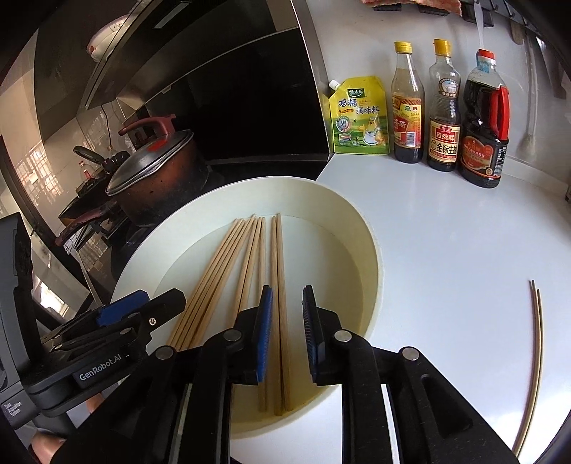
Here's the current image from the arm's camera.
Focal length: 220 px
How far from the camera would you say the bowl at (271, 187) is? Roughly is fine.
The depth is 0.28 m.
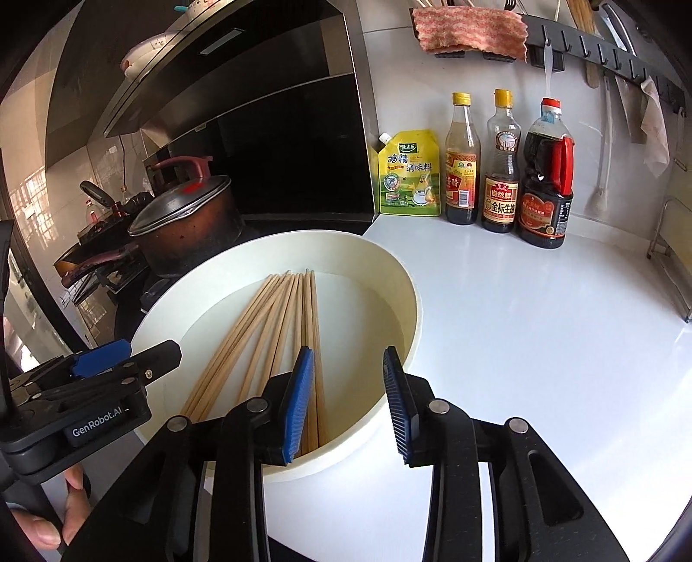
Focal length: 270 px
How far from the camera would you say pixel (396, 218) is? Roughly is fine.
The depth is 0.51 m.
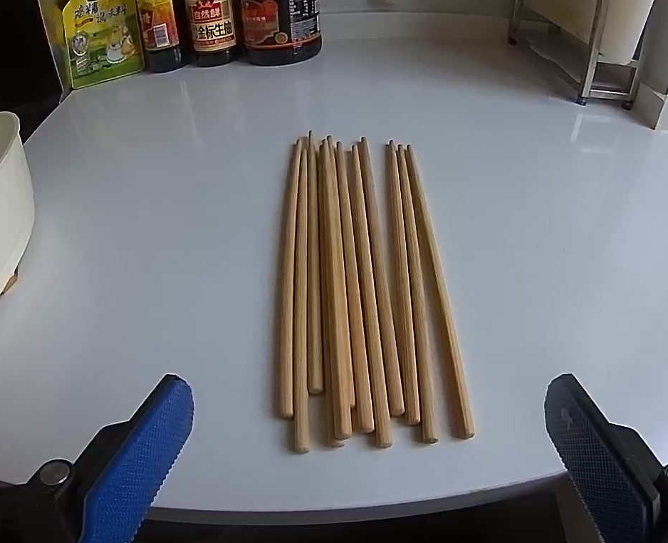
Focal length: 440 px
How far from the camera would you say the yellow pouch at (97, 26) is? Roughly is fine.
The depth is 0.49 m.
